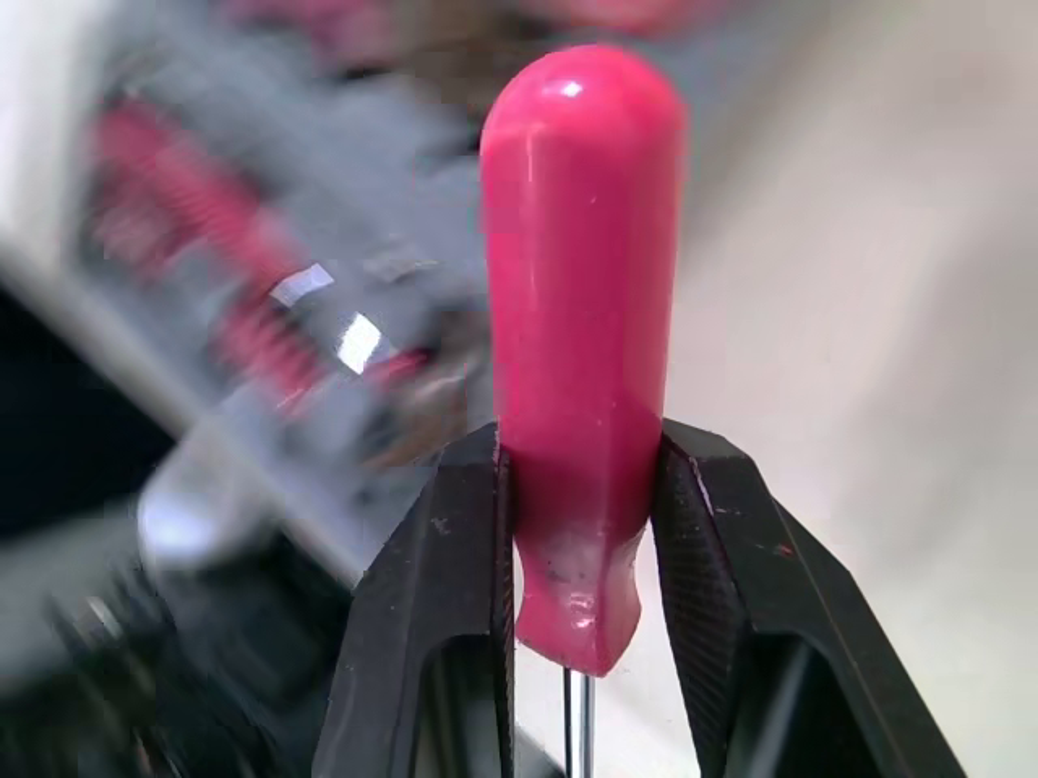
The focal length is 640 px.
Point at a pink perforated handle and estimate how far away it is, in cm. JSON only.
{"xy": [581, 154], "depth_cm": 6.5}
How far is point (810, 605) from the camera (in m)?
0.06
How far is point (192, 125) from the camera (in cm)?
22.0
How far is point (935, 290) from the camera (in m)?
0.13
